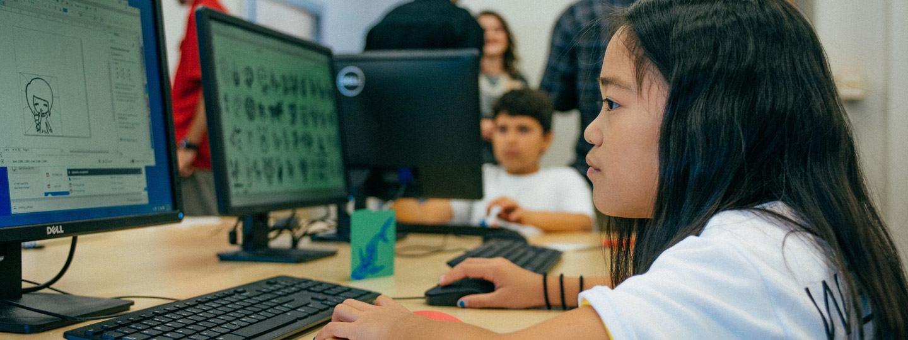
For this image, determine the depth of the black keyboard at 514,254. [feet]
=> 4.2 ft
What's farther from the viewpoint: the black power cord at 58,274 or the dell monitor at 268,128?
=> The dell monitor
Pick the nearer of the computer mouse at 458,291 and the monitor stand at 261,247.
=> The computer mouse
